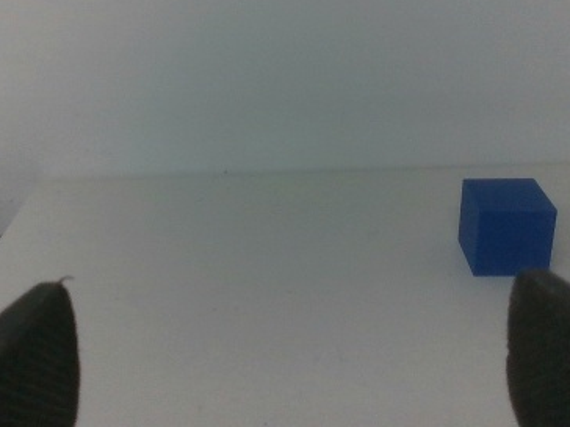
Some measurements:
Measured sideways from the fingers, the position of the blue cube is 0.152 meters right.
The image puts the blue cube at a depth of 0.462 meters.
